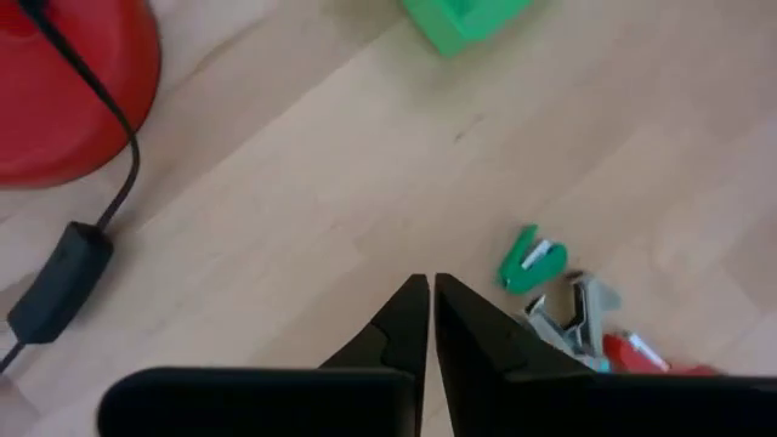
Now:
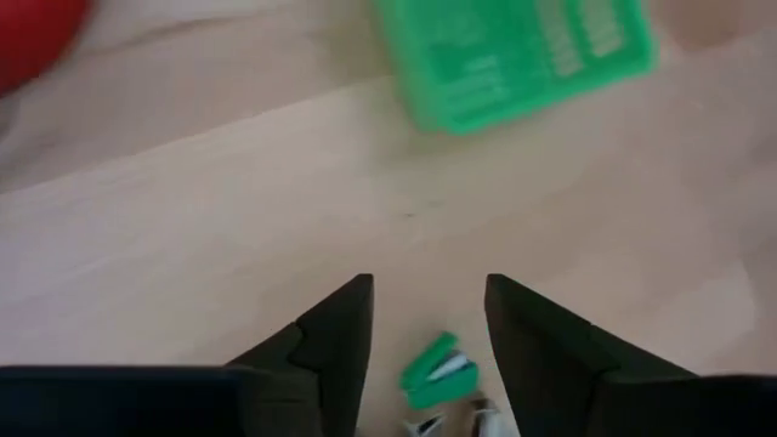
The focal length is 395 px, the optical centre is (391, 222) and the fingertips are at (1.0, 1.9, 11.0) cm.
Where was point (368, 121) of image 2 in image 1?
[396, 66]
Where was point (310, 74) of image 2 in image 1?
[334, 44]
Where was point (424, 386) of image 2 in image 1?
[519, 275]
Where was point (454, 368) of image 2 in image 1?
[542, 253]
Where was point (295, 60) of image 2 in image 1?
[318, 36]
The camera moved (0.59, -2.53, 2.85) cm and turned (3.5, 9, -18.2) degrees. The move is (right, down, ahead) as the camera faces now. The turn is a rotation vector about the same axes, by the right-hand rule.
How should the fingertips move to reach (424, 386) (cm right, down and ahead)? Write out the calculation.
Match in image 1: (519, 275)
Lens distortion: small
Corrected for the turn = (519, 275) rotated by (-3.5, -9, 18.2) degrees = (429, 324)
Shift in y = 324 - 386 = -62 px
Pixels from centre = 324 - 222 = 102 px
Depth = (focal length * move down - pixels from centre * move ahead) / shift = (395 * (-2.53) - 102 * 2.85) / (-62) = (-999.35 - 290.7) / (-62) = -1290.05 / (-62) = 20.8 cm
Right of the camera = (x - centre x) * depth / focal length = (424 - 391) * 20.8 / 395 = 1.7 cm
Down from the camera = (y - centre y) * depth / focal length = (386 - 222) * 20.8 / 395 = 8.6 cm
From the fingertips = (right, down, depth) - fingertips = (1.7, 8.6, 20.8) - (1.0, 1.9, 11.0) = (0.7, 6.7, 9.8) cm
Between the fingers? no
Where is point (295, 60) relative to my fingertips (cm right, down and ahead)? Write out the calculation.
Match in image 1: (318, 36)
Lens distortion: small
Corrected for the turn = (318, 36) rotated by (-3.5, -9, 18.2) degrees = (315, 36)
Shift in y = 36 - 60 = -24 px
Pixels from centre = 36 - 222 = -186 px
Depth = (focal length * move down - pixels from centre * move ahead) / shift = (395 * (-2.53) - (-186) * 2.85) / (-24) = (-999.35 - (-530.1)) / (-24) = -469.25 / (-24) = 19.6 cm
Right of the camera = (x - centre x) * depth / focal length = (295 - 391) * 19.6 / 395 = -4.8 cm
Down from the camera = (y - centre y) * depth / focal length = (60 - 222) * 19.6 / 395 = -8.0 cm
From the fingertips = (right, down, depth) - fingertips = (-4.8, -8.0, 19.6) - (1.0, 1.9, 11.0) = (-5.8, -9.9, 8.6) cm
Between the fingers? no
